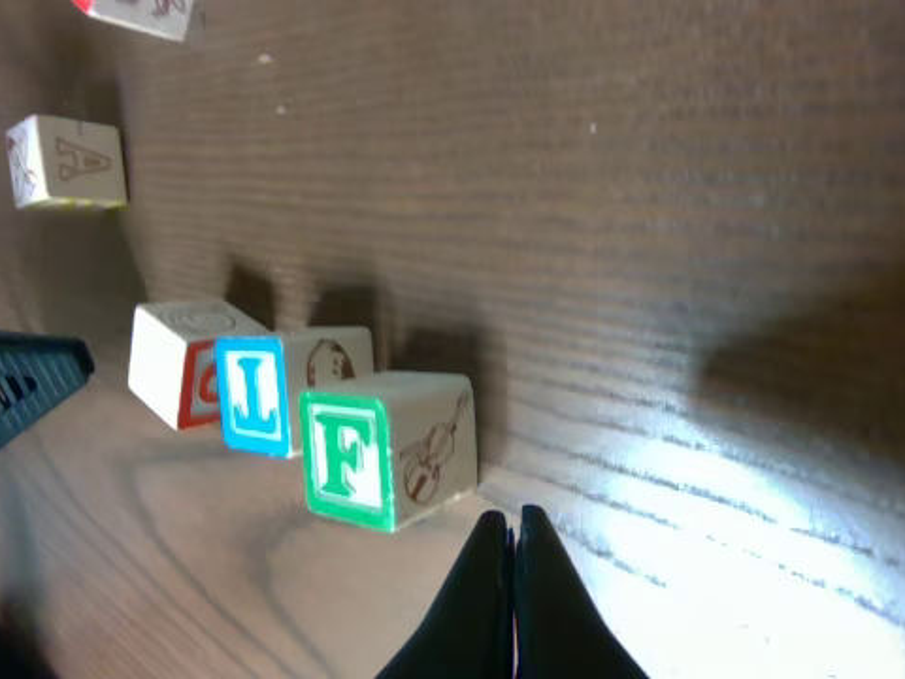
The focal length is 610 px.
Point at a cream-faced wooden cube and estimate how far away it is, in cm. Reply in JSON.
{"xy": [387, 423], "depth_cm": 13.0}
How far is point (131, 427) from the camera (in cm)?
26.4
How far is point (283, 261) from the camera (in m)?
0.192
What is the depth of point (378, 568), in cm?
18.1
